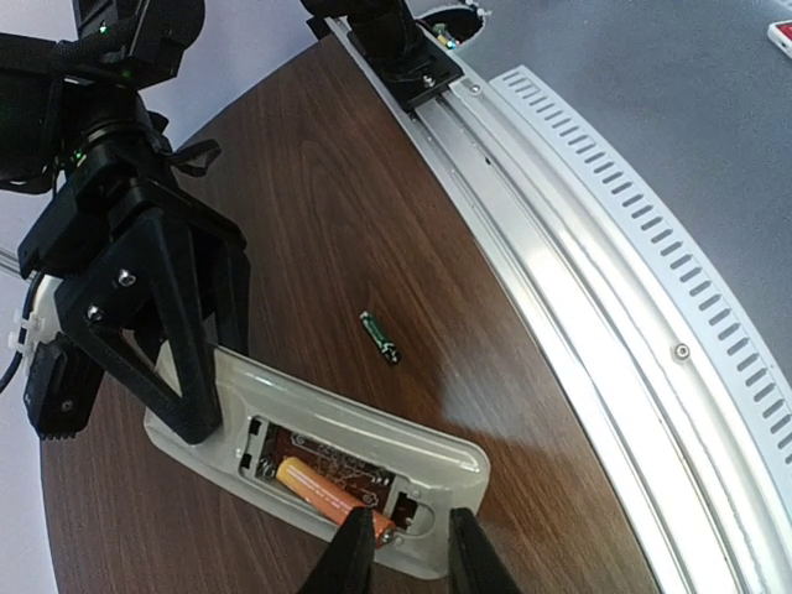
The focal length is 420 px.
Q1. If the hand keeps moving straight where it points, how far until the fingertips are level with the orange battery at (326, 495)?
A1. Around 2.1 cm forward.

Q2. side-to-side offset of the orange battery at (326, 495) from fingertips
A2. From here, 2.6 cm to the left.

